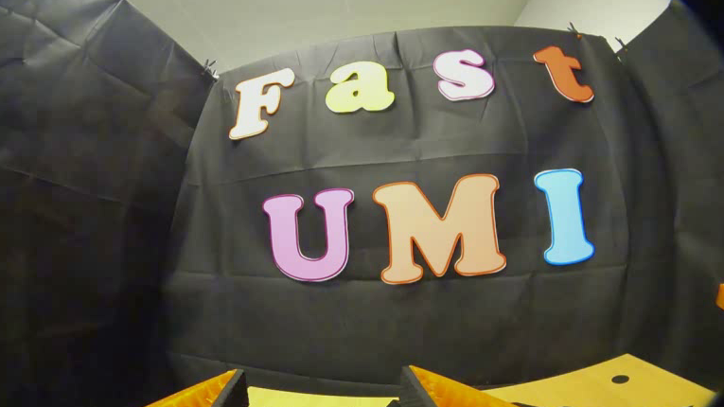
From the lens, point (119,43) is about 57cm away.
The depth at point (348,3) is 119cm.
Point (180,168) lies at roughly 96cm from the camera.
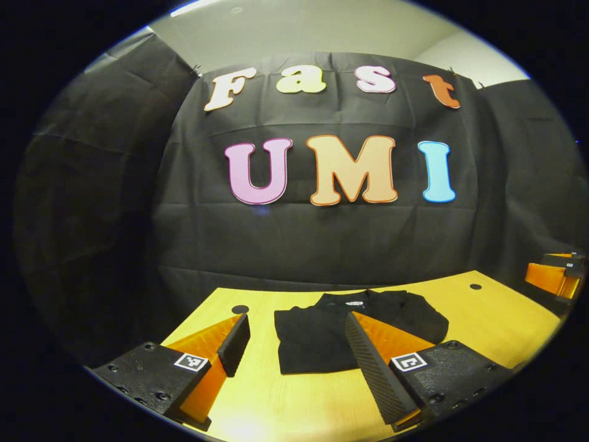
From the lens, point (168,252) is about 78cm away.
The depth at point (217,289) is 61cm.
Point (138,190) lies at roughly 63cm from the camera.
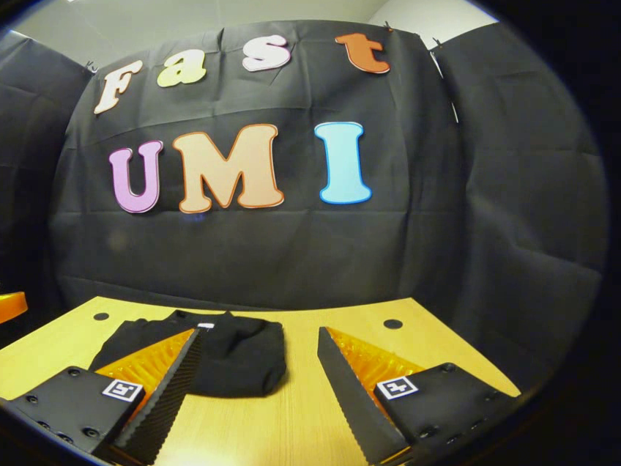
From the lens, point (195,152) is about 69cm away.
The depth at point (418,118) is 73cm.
Point (356,146) lies at roughly 73cm from the camera.
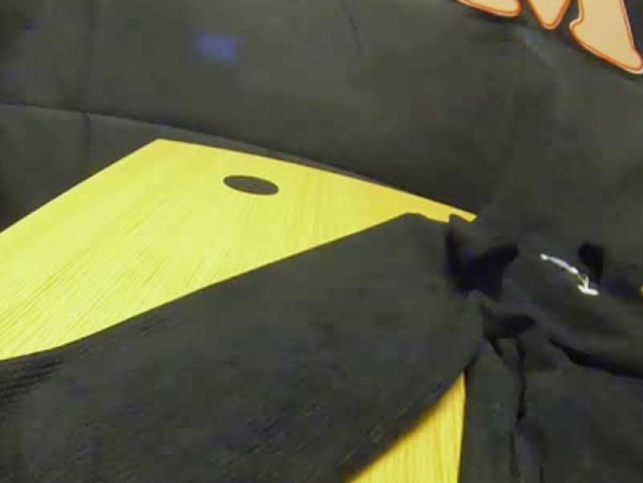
From the lens, point (88,45) is about 71cm away.
The depth at point (382,235) is 42cm.
Point (472,387) lies at roughly 27cm from the camera.
